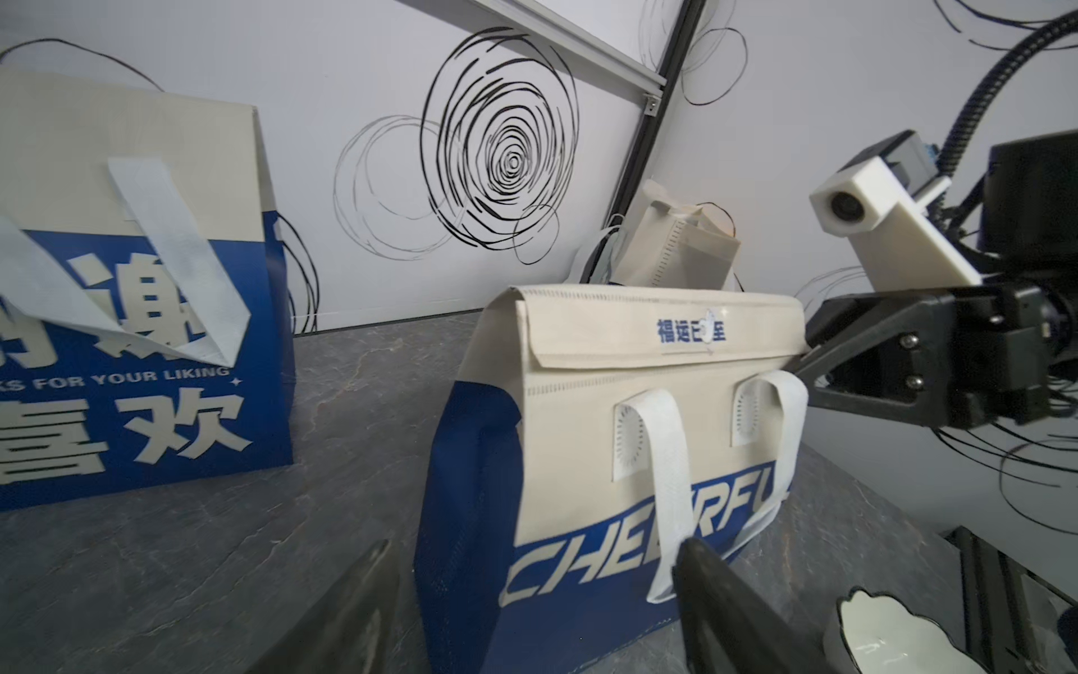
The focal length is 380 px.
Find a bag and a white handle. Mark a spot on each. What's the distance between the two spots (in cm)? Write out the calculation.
Bag: at (147, 373), depth ~ 24.4 cm
White handle: at (215, 303), depth ~ 24.3 cm
Difference across the image ~ 6.2 cm
Depth difference = 24.4 - 24.3 = 0.1 cm
Total distance = sqrt(difference across the image**2 + depth difference**2) = sqrt(6.2**2 + 0.1**2) = 6.2 cm
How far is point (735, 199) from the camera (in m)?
0.702
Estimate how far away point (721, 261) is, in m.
0.357
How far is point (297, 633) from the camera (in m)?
0.065
